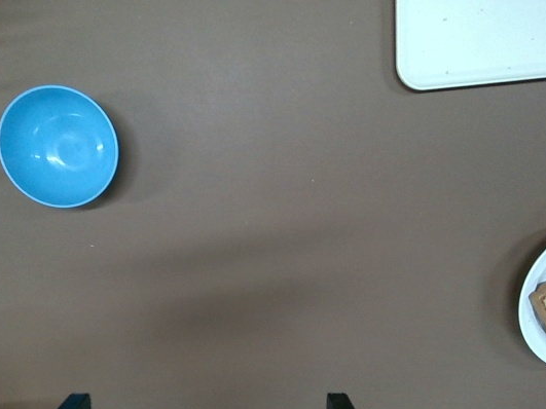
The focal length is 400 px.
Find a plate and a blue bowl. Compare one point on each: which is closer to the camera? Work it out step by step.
Plate: at (537, 346), depth ≈ 56.1 cm
Blue bowl: at (58, 144), depth ≈ 49.1 cm
Depths: 49.1 < 56.1
Closer: blue bowl
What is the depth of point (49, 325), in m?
0.559
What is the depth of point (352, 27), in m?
0.481
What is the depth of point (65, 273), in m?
0.542
